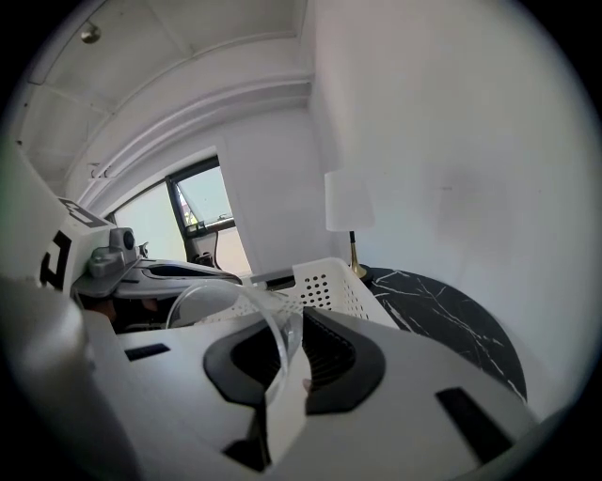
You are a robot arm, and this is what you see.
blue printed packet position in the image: Not visible.
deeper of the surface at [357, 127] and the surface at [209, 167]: The surface at [209, 167].
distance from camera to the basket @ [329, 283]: 26 cm.
